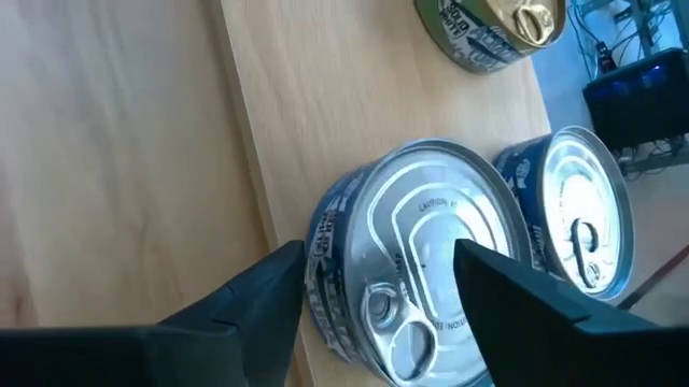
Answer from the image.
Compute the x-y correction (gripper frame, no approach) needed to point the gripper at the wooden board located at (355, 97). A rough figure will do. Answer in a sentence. In gripper coordinates, pointing the fingers straight at the wooden board located at (355, 97) calls for a shift of 1 cm to the left and 4 cm up.
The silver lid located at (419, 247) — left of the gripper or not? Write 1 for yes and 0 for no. 0
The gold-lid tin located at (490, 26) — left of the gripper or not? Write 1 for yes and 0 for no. 0
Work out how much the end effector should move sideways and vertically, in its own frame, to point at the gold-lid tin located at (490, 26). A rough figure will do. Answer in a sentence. In the tool frame, pointing the fingers straight at the gold-lid tin located at (490, 26) calls for a shift of 5 cm to the right and 7 cm up.
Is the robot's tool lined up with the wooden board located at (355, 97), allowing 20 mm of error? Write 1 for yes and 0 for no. 0
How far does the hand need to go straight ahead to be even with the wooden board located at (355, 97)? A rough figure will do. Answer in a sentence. In the gripper's forward direction, the gap from the tips to the wooden board located at (355, 97) measures 6 cm.
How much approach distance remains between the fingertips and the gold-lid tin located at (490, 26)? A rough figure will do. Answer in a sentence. Projected onto the approach axis, the distance from the fingertips to the gold-lid tin located at (490, 26) comes to 8 cm.
